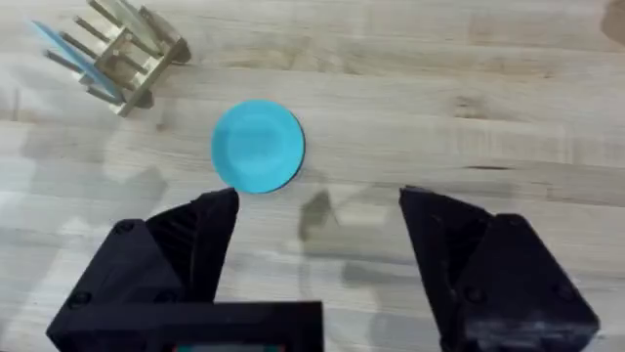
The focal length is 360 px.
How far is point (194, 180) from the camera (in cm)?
44.2
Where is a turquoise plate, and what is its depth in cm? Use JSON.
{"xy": [259, 146], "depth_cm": 43.6}
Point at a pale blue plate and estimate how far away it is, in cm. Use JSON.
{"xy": [65, 49], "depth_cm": 34.4}
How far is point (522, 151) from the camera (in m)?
0.417
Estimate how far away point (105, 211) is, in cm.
44.7
